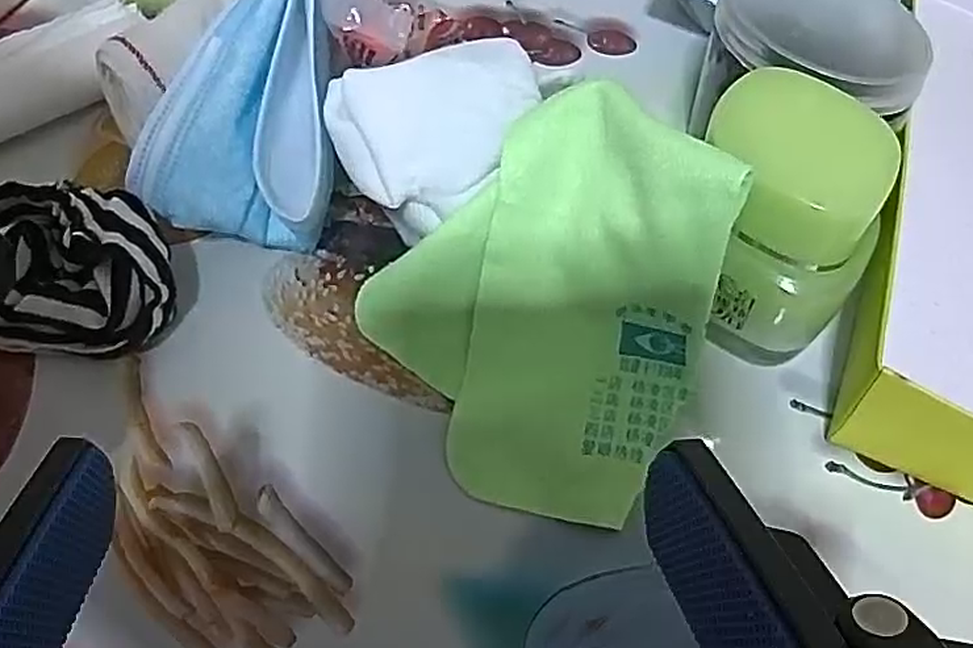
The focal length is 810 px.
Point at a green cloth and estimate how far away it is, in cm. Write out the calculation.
Position in the image: (556, 309)
Edges: (453, 473), (654, 120)
Apparent size = sqrt((654 - 453)**2 + (473 - 120)**2) = 406 px
Physical size ~ 9.5 cm
Distance = focal length * physical size / apparent size = 810 * 9.5 / 406 = 19.0 cm
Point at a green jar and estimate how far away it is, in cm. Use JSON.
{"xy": [819, 155], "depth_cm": 16.4}
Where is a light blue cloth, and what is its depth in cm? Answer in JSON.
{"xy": [234, 155], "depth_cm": 21.5}
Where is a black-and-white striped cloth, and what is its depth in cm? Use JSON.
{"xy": [88, 255], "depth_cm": 20.2}
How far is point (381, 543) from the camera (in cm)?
17.4
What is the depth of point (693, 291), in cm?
17.6
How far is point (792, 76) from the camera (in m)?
0.18
